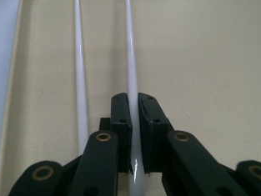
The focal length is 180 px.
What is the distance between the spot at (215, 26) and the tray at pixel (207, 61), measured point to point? 49mm
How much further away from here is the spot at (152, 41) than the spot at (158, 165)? 78mm
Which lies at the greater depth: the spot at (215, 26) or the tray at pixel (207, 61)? the spot at (215, 26)
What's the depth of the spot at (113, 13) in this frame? 166mm
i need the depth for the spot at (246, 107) 139mm
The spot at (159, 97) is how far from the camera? 129mm
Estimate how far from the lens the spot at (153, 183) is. 89mm
